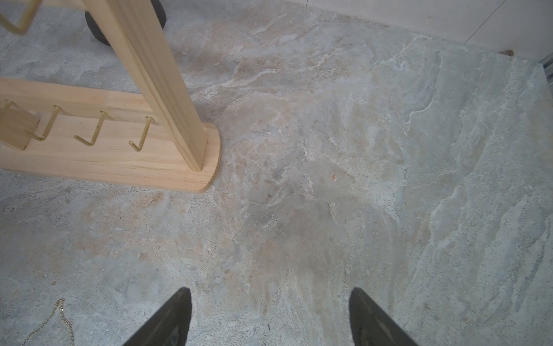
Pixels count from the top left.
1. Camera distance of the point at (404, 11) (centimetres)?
37.9 centimetres
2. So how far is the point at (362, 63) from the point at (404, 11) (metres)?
0.138 metres
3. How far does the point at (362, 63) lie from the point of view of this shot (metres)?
0.343 metres
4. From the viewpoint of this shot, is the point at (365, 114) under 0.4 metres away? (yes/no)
yes
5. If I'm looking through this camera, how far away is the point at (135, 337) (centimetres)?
6.0 centimetres
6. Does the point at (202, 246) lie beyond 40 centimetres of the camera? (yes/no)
no
